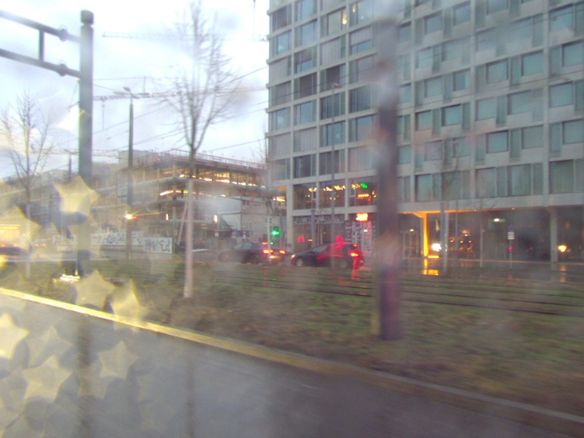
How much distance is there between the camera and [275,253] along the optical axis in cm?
2829

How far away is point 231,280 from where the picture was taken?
15.7 m

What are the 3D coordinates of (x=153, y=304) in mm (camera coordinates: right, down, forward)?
(-2768, 1688, 9594)

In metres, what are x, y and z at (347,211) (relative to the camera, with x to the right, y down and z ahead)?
(6.01, -0.80, 49.59)

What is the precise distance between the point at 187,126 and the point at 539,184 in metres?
31.6

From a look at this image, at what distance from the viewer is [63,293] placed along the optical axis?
37.6 feet

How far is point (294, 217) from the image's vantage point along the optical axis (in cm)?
5539

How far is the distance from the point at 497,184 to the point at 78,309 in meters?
27.2

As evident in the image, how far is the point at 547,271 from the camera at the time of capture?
28.2 metres

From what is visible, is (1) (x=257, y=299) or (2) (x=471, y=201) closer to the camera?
(1) (x=257, y=299)

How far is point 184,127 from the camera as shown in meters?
10.3

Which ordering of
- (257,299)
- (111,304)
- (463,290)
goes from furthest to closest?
1. (463,290)
2. (257,299)
3. (111,304)

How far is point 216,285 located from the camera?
13.7 m

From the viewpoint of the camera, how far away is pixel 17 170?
1706cm

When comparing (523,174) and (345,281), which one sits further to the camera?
(523,174)

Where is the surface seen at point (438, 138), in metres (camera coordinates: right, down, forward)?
(12.94, -6.90, 40.29)

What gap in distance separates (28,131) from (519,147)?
32.5 meters

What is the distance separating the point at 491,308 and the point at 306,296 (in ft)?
13.6

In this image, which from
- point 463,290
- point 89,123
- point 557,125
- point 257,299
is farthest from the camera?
point 557,125

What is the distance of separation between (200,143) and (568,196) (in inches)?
1232

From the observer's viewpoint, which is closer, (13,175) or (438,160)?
(13,175)

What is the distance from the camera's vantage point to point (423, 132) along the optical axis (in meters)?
41.3

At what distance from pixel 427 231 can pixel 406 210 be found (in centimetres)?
316
